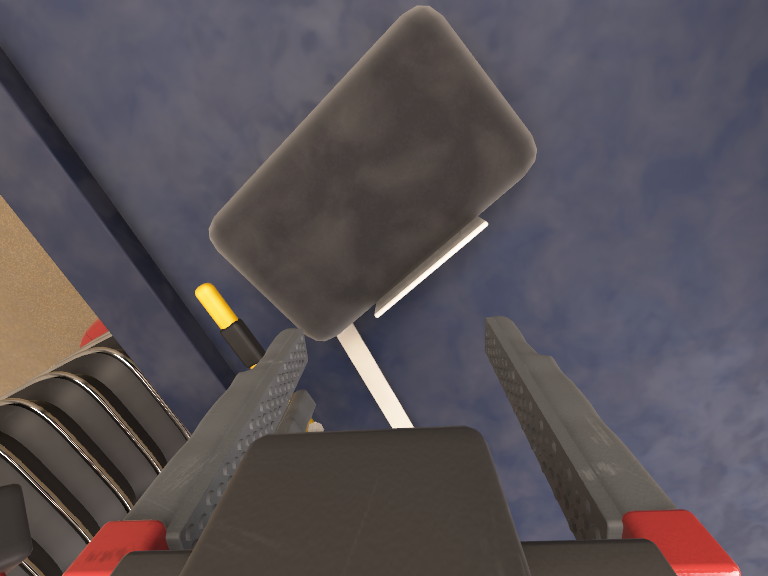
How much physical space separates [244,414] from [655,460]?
43.4 cm

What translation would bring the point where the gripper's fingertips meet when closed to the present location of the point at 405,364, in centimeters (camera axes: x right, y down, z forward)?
(1.6, 4.9, 18.2)

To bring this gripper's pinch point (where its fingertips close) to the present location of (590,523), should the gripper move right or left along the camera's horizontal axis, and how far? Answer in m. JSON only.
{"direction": "right", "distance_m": 0.037}

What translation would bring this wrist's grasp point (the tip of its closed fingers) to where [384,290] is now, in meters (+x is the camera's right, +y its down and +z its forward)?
(-0.004, -0.022, 0.104)

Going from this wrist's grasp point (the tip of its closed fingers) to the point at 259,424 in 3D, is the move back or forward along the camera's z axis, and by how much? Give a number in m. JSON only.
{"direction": "back", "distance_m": 0.056}

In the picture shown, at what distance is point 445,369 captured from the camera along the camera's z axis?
34.9cm

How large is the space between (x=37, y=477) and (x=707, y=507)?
0.91 m

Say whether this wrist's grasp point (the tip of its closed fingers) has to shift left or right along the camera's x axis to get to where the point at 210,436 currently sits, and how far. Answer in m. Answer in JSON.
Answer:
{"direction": "left", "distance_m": 0.051}

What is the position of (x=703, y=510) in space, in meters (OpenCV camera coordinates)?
(0.338, 0.236, 0.388)

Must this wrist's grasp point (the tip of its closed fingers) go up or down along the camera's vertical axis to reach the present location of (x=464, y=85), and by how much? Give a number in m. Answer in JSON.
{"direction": "up", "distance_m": 0.146}

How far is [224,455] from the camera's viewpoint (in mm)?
92

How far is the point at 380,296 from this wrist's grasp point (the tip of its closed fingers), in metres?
0.11

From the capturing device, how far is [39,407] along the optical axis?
0.61m

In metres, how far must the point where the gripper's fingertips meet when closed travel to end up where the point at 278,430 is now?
0.12

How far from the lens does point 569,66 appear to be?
269mm

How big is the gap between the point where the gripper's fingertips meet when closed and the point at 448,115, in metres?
0.15

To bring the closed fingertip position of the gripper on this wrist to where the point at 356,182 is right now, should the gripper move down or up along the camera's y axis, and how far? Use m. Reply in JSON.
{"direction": "up", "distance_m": 0.093}

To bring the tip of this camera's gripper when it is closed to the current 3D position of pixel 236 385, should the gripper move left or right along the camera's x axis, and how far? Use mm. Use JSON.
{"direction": "left", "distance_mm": 54}

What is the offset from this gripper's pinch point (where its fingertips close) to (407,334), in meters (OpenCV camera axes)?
(0.017, 0.020, 0.172)

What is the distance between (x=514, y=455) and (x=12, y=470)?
0.73 m
